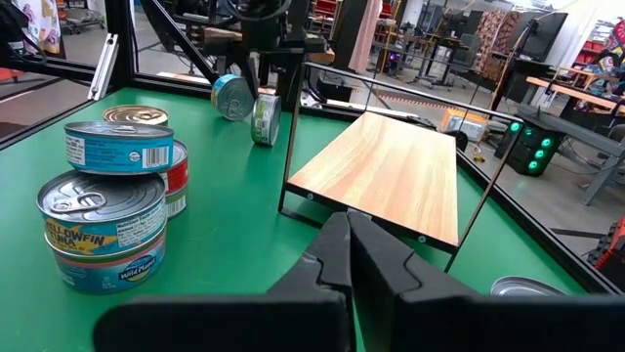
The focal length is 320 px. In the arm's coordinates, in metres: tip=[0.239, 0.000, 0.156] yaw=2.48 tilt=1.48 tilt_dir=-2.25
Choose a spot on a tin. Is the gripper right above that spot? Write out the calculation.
Tin: at (103, 210)
Going straight down, the gripper lands: below the image
Offset right in the image ~ -0.145 m
Offset up in the image ~ 0.100 m
Image right, in the arm's axes = (cos(yaw), sin(yaw)) = (cos(2.48), sin(2.48)) = (-0.789, 0.614)
Image up, in the arm's axes = (-sin(yaw), cos(yaw)) = (-0.614, -0.789)
Move = offset right * image right + offset up * image up = -0.145 * (-0.789, 0.614) + 0.100 * (-0.614, -0.789) = (0.053, -0.168) m
Goal = tip + move = (0.239, 0.000) + (0.053, -0.168) = (0.292, -0.168) m
Distance to move = sqrt(0.053**2 + (-0.168)**2) = 0.176 m
Lined up (within 0.02 m)? 0.176 >= 0.02, so no
